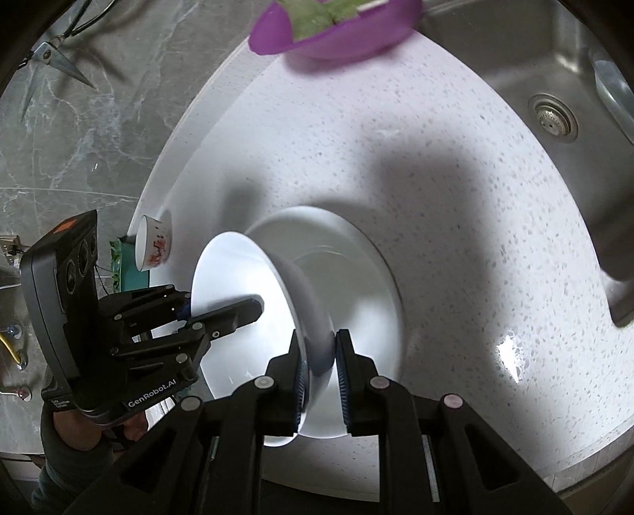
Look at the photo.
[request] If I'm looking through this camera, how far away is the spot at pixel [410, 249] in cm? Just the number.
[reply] 16
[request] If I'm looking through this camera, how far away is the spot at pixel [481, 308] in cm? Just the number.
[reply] 13
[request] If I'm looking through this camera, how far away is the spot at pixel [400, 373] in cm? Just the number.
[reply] 15
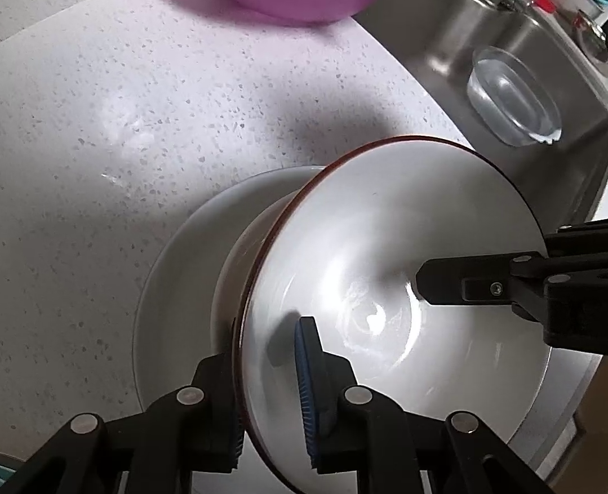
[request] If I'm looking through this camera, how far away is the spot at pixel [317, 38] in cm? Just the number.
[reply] 30
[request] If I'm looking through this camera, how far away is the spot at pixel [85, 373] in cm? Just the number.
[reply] 16
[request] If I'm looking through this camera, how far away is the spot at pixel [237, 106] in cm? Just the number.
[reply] 24
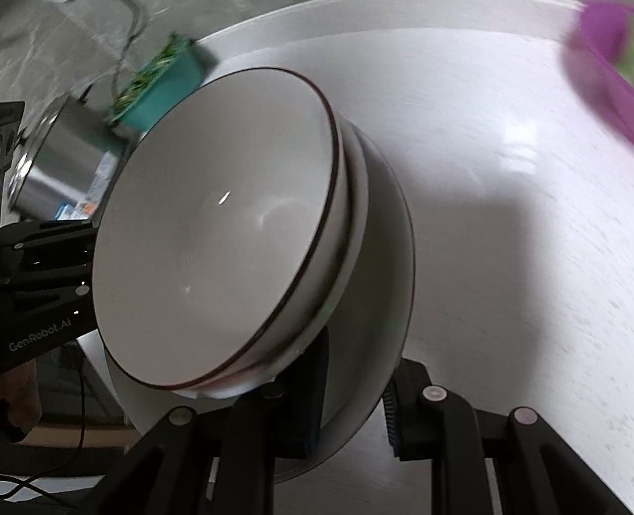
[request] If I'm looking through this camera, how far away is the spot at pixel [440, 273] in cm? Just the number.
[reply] 19
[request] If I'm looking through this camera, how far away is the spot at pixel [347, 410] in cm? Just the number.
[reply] 9
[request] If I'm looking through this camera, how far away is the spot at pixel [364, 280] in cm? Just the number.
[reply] 10
